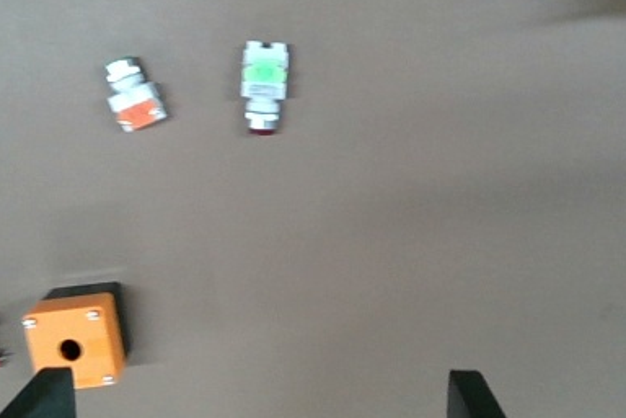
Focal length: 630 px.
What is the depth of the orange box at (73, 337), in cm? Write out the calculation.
Real span: about 8.2 cm
Opposite edges: (29, 343), (122, 332)
Apparent span = sqrt((122 - 29)^2 + (343 - 332)^2) = 94 px
Depth = focal length * real span / apparent span = 630 * 8.2 / 94 = 55.0 cm
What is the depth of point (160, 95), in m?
0.590
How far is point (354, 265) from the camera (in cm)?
62.6
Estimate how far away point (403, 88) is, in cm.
59.5
